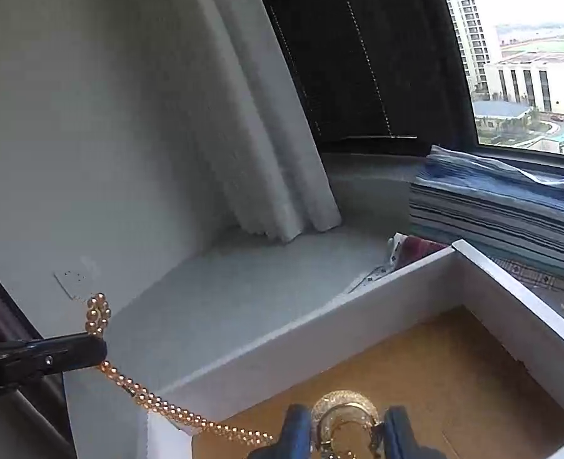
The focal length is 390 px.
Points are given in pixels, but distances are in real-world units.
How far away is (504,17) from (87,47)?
915mm

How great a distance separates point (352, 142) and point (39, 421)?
41.03 inches

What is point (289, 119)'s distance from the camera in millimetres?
782

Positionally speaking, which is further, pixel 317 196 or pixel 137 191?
pixel 137 191

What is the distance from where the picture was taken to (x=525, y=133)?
0.587 metres

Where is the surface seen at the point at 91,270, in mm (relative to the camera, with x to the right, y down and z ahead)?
(-520, 84, 956)

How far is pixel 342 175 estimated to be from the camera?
32.75 inches

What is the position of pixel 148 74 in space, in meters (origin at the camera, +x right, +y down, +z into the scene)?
(-0.359, -0.419, 0.923)

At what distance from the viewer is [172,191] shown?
103.7 cm

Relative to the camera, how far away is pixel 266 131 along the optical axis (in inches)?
31.95

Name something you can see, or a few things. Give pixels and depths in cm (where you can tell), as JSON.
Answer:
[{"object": "amber beads", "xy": [98, 313]}, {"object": "box wall", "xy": [533, 313], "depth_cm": 32.5}, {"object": "gold ring pendant", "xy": [342, 413]}]

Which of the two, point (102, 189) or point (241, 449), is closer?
point (241, 449)

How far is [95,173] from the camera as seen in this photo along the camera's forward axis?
0.917 meters

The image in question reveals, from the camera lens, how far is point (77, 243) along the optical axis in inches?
36.37

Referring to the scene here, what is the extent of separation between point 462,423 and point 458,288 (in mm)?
199

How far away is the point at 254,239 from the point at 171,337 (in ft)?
1.132

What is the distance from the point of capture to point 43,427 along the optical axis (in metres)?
0.735

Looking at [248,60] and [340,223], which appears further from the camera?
[340,223]
